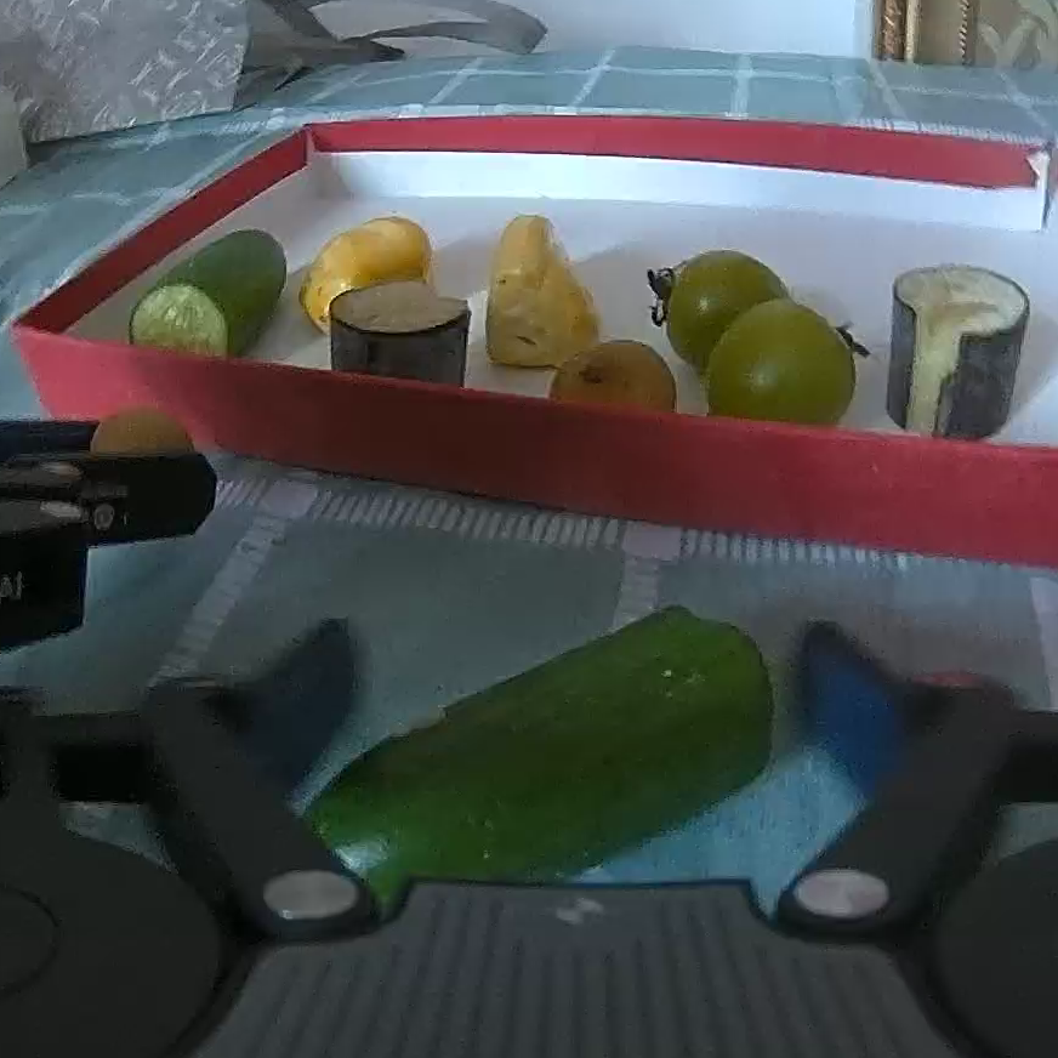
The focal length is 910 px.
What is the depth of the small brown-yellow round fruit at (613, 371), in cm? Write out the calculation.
Physical size ≈ 2.7 cm
Edges: (559, 367), (674, 377)
Apparent size = √((674 − 559)² + (377 − 367)²) = 115 px
Distance from the camera = focal length × physical size ÷ apparent size = 910 × 2.7 ÷ 115 = 21.4 cm
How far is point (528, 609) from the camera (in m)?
0.186
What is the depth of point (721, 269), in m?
0.237
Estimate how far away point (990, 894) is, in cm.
5.3
